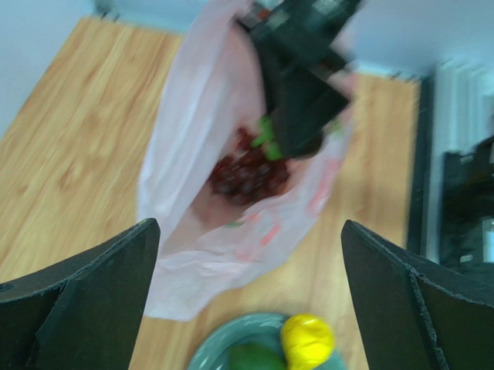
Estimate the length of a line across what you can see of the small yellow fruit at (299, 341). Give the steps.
True size ≈ 6.0 cm
Edge pixels: (282, 341), (333, 341)
Size in pixels = 333 − 282 = 51 px
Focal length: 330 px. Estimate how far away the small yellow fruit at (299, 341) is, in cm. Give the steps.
Depth = focal length × true size / size in pixels = 330 × 6.0 / 51 = 38.8 cm
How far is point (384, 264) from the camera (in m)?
0.10
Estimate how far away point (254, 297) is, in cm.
47.3
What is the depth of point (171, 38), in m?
0.66
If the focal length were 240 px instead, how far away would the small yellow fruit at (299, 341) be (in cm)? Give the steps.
Depth = focal length × true size / size in pixels = 240 × 6.0 / 51 = 28.2 cm
